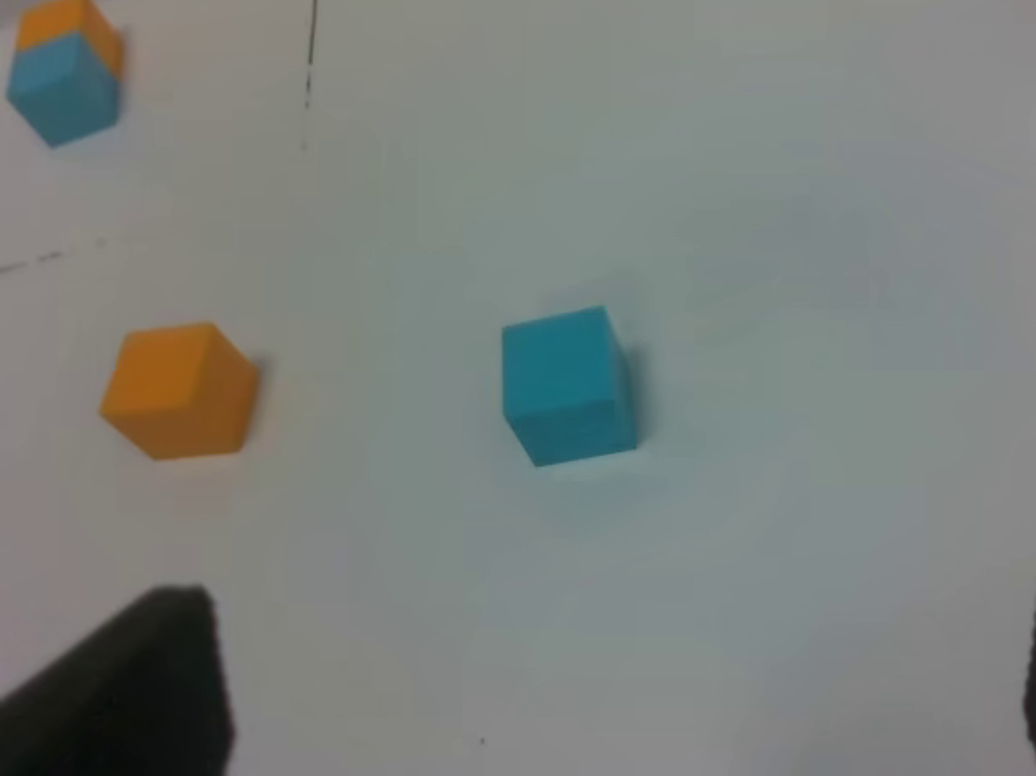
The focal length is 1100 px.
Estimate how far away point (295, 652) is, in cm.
38.0
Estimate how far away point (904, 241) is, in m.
0.421
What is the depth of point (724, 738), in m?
0.332
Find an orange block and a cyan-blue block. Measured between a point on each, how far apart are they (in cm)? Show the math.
Orange block: pixel (183, 388), depth ~ 41.7 cm
Cyan-blue block: pixel (568, 406), depth ~ 36.3 cm
Offset across the image ~ 14.5 cm
Depth offset = 41.7 - 36.3 = 5.4 cm
Total distance = sqrt(offset across the image**2 + depth offset**2) = sqrt(14.5**2 + 5.4**2) = 15.5 cm
